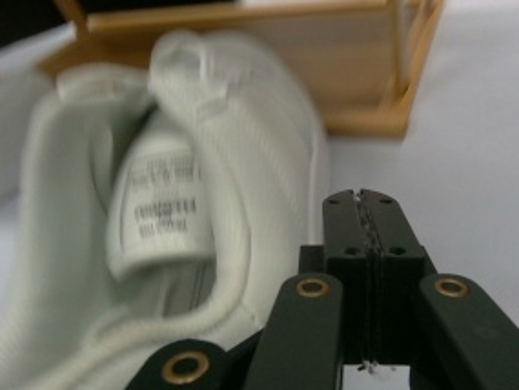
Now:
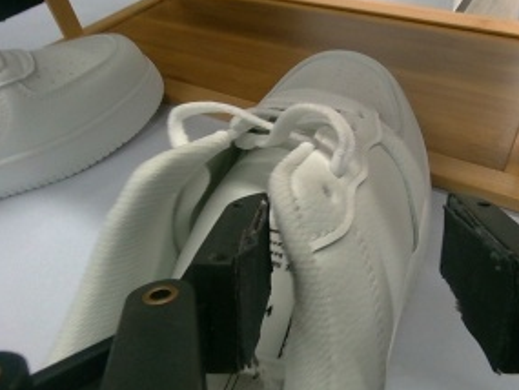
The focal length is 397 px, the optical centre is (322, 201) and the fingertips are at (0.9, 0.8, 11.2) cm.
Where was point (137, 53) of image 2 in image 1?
[45, 85]
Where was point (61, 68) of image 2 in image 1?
out of view
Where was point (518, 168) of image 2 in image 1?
[389, 103]
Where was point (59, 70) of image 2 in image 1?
out of view
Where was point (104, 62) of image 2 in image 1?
[9, 95]
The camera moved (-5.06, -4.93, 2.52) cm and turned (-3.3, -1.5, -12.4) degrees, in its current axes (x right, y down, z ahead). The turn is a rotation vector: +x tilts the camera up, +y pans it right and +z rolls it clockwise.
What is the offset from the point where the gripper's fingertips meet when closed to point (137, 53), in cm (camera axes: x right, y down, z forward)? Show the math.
Match in image 1: (45, 85)
Lens distortion: small
Without the rotation = (45, 85) rotated by (3.3, 1.5, 12.4) degrees = (88, 6)
Disparity in x = 88 − 137 = -49 px
Pixels from centre = 88 − 322 = -234 px
Depth = (focal length × move right − pixels from centre × move ahead) ÷ disparity = (397 × (-5.06) − (-234) × 2.52) ÷ (-49) = (-2008.82 − (-589.68)) ÷ (-49) = -1419.14 ÷ (-49) = 29.0 cm
Right of the camera = (x − centre x) × depth ÷ focal length = (137 − 322) × 29.0 ÷ 397 = -13.5 cm
Down from the camera = (y − centre y) × depth ÷ focal length = (53 − 201) × 29.0 ÷ 397 = -10.8 cm
From the fingertips = (right, down, depth) − fingertips = (-13.5, -10.8, 29.0) − (0.9, 0.8, 11.2) = (-14.4, -11.6, 17.8) cm
Between the fingers? no
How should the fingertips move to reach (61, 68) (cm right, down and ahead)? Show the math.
Match in image 1: out of view, so can't triangulate
Depth by eye ≈ 25.4 cm
Right of the camera ≈ -16.9 cm
Down from the camera ≈ -8.6 cm
From the fingertips = (right, down, depth) − fingertips = (-16.9, -8.6, 25.4) − (0.9, 0.8, 11.2) = (-17.8, -9.4, 14.2) cm
Between the fingers? no
